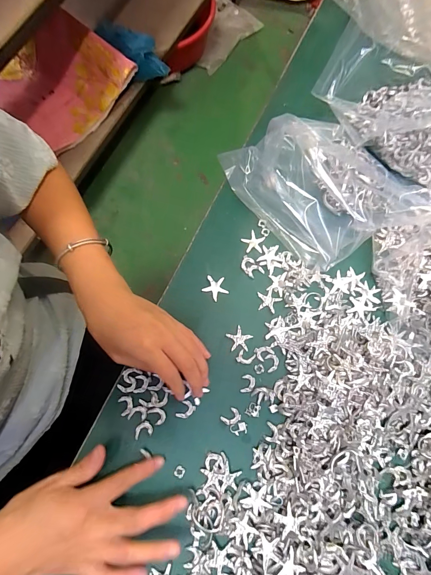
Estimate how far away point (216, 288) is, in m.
0.350
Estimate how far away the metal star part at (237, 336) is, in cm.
34.0
